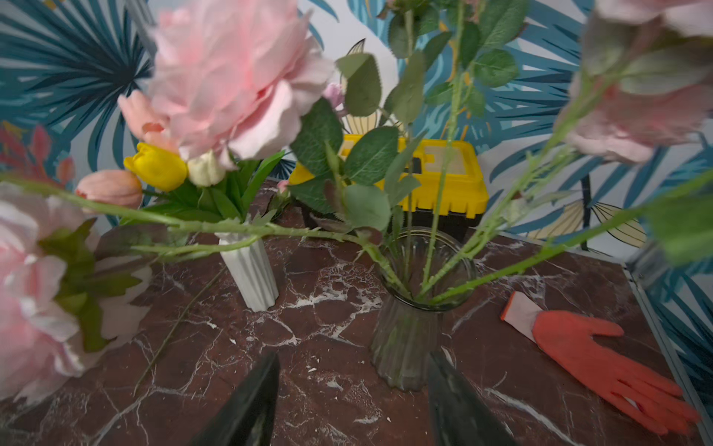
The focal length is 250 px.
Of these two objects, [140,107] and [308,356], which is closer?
[140,107]

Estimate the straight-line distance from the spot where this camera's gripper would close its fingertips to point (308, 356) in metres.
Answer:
0.346

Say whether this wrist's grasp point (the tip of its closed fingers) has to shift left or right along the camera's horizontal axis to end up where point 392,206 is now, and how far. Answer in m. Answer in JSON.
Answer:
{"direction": "right", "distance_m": 0.030}

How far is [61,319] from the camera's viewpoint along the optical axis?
0.269 feet

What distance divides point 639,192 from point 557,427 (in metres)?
0.430

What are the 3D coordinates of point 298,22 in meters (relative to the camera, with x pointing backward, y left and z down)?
(-0.090, 0.019, -0.066)

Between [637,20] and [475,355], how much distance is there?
0.408m

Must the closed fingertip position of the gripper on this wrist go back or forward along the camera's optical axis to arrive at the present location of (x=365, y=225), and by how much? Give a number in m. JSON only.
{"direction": "forward", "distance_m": 0.071}

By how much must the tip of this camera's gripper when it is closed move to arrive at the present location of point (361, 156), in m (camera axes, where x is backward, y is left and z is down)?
(-0.059, -0.006, -0.087)

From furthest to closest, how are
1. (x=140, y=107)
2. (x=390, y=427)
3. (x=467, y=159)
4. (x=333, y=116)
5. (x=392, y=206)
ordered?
(x=467, y=159) > (x=390, y=427) > (x=140, y=107) > (x=392, y=206) > (x=333, y=116)

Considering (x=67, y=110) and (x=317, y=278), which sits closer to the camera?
(x=317, y=278)

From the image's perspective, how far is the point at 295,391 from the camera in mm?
366

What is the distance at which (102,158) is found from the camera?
63.4 cm

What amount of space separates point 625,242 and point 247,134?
0.754 metres

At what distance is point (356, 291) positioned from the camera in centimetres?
48.3

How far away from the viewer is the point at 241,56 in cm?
8.3

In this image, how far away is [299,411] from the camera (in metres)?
0.348

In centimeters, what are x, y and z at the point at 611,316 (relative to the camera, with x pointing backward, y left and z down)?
(-43.7, -45.7, 15.8)

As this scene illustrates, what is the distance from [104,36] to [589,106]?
35.81 inches

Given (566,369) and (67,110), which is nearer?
(566,369)

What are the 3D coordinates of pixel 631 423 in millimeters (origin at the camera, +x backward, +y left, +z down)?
(-331, -372, 251)

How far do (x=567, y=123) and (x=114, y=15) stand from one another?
3.006 feet

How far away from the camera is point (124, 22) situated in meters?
0.617

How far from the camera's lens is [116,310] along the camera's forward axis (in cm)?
11.6

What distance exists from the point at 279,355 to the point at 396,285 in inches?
10.45

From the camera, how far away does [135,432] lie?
33.4 cm

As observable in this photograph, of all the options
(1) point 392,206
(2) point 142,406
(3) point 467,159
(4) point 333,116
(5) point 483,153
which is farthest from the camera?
(5) point 483,153
